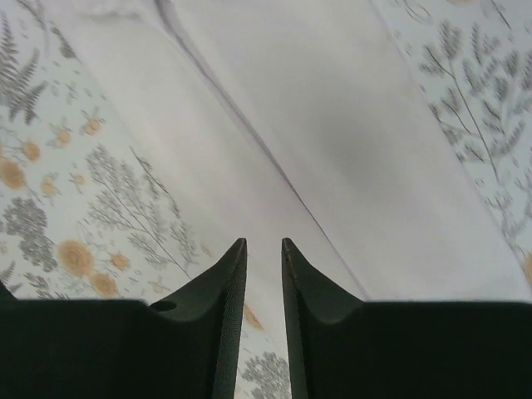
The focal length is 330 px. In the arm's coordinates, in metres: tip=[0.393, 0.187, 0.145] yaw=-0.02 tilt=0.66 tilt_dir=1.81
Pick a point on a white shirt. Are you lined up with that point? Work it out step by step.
White shirt: pixel (332, 125)
Where the gripper would land, going straight down: (295, 189)
Gap right in the image ≈ 0.028 m
Gap up in the image ≈ 0.053 m
Image right, in the arm's axes = (cos(yaw), sin(yaw)) = (cos(-0.02), sin(-0.02)) = (1.000, -0.020)
Image up, in the arm's axes = (-sin(yaw), cos(yaw)) = (0.020, 1.000)
Move = gap right * image right + gap up * image up = 0.028 * (1.000, -0.020) + 0.053 * (0.020, 1.000) = (0.029, 0.052) m
Target = tip + move = (0.393, 0.187) + (0.029, 0.052) = (0.422, 0.239) m
Length of the move = sqrt(0.029^2 + 0.052^2) = 0.060 m
Lined up (within 0.02 m)? 0.060 >= 0.02, so no
